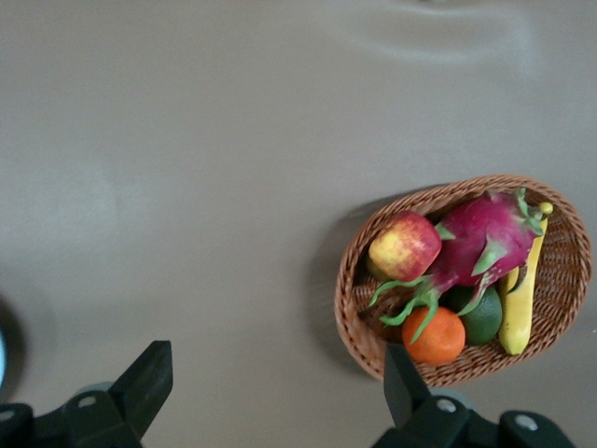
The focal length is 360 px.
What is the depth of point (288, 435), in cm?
48.8
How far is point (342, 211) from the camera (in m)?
0.480
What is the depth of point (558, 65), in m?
0.513
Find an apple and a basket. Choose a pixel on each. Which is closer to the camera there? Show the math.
Apple: pixel (407, 245), depth ≈ 36.0 cm
Basket: pixel (564, 268), depth ≈ 48.1 cm
Comparison: 36.0 < 48.1
Closer: apple
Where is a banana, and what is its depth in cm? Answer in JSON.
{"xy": [517, 285], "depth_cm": 42.1}
